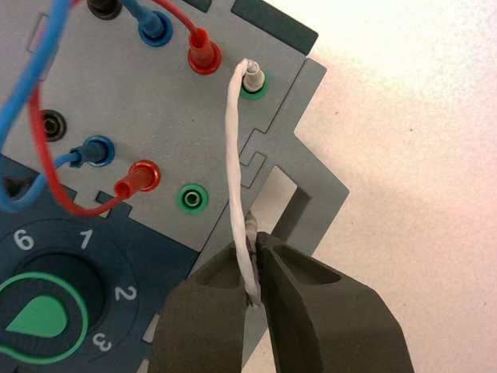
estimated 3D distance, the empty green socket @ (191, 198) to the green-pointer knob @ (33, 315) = 8 centimetres.
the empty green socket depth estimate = 15 centimetres.
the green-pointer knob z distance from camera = 14 centimetres.
